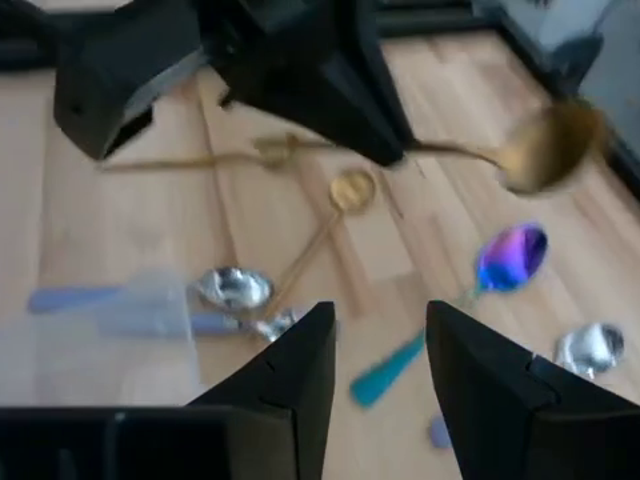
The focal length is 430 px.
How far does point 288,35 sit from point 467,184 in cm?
30.1

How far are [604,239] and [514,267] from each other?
0.123 meters

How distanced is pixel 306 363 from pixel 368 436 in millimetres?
229

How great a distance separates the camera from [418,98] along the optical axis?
46.9cm

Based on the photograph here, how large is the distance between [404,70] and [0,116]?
0.403m

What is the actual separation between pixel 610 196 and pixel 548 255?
11.5 cm

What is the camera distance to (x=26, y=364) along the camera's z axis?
0.283 m

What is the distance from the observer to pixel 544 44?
51.5 centimetres

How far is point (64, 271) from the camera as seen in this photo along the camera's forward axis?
321 mm

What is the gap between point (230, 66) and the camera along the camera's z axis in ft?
0.531

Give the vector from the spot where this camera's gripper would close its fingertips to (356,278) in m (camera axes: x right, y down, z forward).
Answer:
(0.012, 0.010, 0.229)

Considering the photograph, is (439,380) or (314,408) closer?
(314,408)

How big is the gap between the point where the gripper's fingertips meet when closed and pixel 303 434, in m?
0.050

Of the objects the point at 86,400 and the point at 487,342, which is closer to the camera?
the point at 487,342

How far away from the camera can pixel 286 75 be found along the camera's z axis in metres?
0.172

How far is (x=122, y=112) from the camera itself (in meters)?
0.119

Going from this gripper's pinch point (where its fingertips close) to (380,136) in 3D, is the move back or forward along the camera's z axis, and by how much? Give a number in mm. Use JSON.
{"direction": "forward", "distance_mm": 69}

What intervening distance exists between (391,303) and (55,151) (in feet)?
1.027

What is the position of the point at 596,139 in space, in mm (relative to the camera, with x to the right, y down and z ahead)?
(86, -31, 128)

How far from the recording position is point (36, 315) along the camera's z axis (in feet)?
0.987

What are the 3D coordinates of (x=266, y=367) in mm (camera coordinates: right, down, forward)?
(-9, 20, 70)

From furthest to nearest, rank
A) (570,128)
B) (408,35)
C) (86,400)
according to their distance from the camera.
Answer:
1. (408,35)
2. (86,400)
3. (570,128)

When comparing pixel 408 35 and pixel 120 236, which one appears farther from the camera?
pixel 408 35

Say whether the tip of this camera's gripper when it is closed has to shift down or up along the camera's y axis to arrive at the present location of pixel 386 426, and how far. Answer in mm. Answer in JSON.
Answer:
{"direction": "down", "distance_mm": 101}

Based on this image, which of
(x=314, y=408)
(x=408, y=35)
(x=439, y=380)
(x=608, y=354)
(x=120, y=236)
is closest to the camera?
(x=314, y=408)

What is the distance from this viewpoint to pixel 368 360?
0.984 feet

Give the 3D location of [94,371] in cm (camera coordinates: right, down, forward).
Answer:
(-14.4, 8.4, 28.3)
